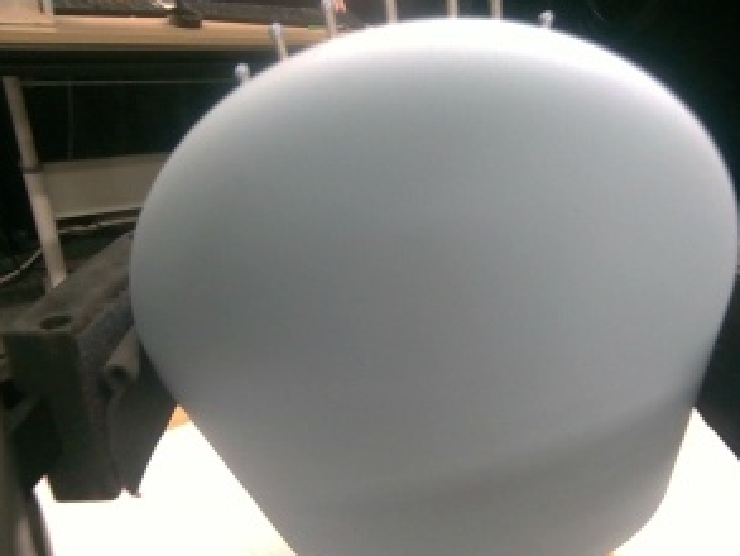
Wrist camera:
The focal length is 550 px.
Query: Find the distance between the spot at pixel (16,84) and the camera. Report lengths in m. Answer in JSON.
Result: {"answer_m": 1.214}
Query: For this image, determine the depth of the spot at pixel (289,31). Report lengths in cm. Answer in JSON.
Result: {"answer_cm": 120.6}
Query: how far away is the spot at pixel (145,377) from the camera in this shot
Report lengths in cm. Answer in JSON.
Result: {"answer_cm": 8.2}
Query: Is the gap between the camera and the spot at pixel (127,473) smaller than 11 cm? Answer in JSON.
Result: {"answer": true}
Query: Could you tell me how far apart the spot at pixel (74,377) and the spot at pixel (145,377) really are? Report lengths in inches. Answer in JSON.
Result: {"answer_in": 0.5}
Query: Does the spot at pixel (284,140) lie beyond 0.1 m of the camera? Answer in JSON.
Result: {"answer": false}
